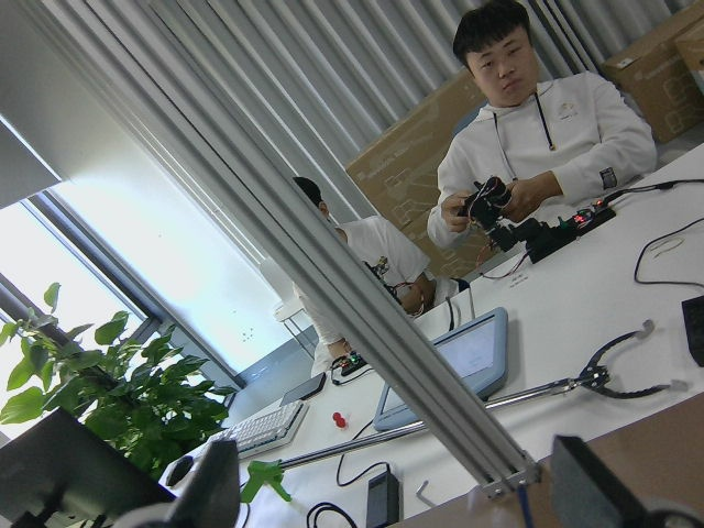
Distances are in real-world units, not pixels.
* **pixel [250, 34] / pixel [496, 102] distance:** 2.285 meters
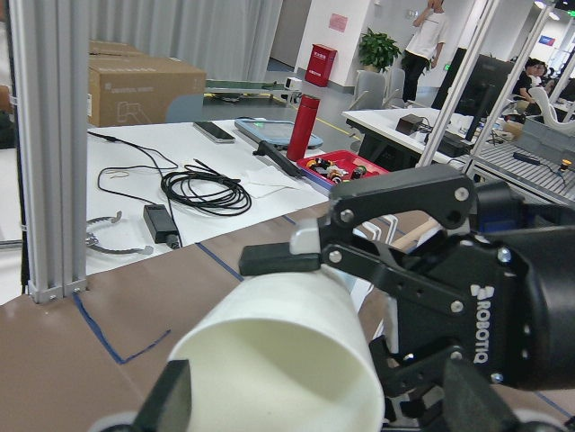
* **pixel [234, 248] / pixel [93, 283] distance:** 0.256 meters
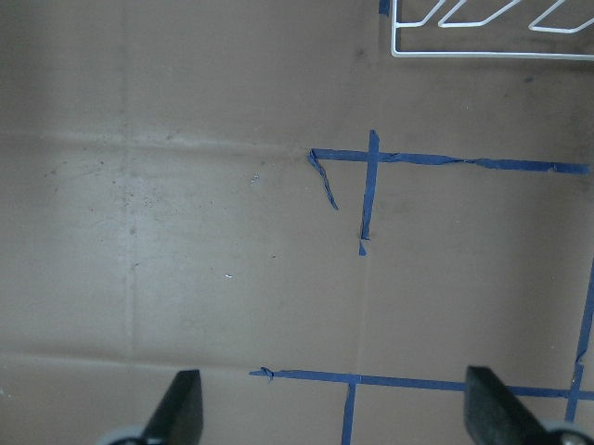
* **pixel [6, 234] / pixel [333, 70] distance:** 0.387 meters
